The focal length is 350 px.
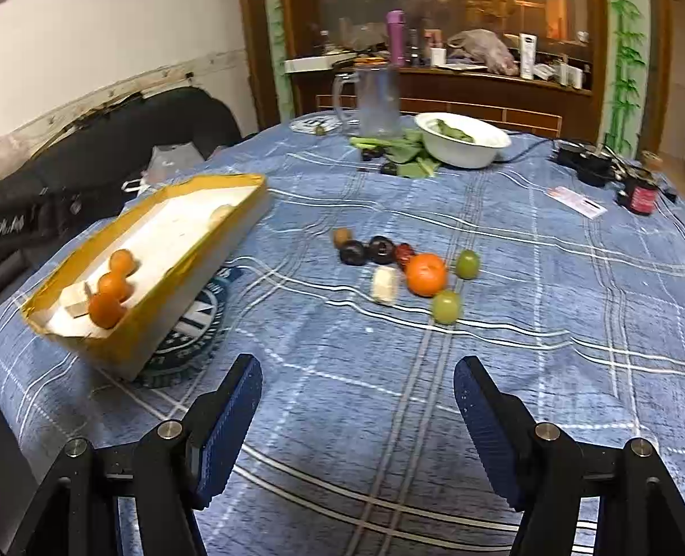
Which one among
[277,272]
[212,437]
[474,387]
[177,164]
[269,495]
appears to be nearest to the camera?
[212,437]

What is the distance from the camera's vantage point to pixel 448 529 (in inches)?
5.53

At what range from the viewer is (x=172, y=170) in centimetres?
83.1

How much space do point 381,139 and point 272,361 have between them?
490 mm

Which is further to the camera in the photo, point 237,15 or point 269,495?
point 237,15

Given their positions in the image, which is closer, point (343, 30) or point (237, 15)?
point (343, 30)

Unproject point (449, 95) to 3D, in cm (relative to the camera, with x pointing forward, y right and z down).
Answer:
(106.4, 37.4, -64.3)

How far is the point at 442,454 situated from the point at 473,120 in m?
0.540

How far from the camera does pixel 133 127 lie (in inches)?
41.75

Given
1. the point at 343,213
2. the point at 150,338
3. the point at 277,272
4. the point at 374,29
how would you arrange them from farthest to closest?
the point at 374,29, the point at 343,213, the point at 277,272, the point at 150,338

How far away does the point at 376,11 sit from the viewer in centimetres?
117.0

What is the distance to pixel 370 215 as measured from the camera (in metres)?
0.392

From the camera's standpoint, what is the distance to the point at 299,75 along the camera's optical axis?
1.330 m

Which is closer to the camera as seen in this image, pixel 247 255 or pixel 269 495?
pixel 269 495

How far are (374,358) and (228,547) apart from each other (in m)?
0.159

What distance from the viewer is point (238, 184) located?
1.441 ft

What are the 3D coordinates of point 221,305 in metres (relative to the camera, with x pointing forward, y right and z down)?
(0.298, -0.107, 0.025)

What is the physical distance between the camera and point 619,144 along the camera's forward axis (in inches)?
37.60

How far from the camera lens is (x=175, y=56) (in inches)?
49.96

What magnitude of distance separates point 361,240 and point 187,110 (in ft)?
4.206

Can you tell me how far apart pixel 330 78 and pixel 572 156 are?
1.095m

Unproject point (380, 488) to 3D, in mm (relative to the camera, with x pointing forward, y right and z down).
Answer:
(166, 20, 115)

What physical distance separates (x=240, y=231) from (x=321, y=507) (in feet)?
0.954
